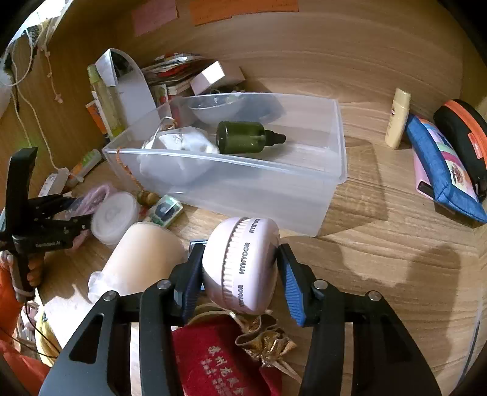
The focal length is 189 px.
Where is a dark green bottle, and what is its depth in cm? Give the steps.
Position in the image: (246, 137)
Edge pixels: (250, 121), (250, 154)
Size in pixels = 154 - 121 = 33 px
Physical size ~ 3.9 cm
Distance = focal length * physical size / size in pixels = 189 * 3.9 / 33 = 22.3 cm
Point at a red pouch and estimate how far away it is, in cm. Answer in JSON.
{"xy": [219, 359], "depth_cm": 7.2}
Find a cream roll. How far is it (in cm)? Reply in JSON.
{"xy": [146, 256], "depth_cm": 10.6}
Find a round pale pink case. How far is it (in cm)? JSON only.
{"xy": [259, 240], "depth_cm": 9.4}
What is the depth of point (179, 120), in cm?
29.2
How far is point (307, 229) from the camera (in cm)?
15.0
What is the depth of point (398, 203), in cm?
16.0
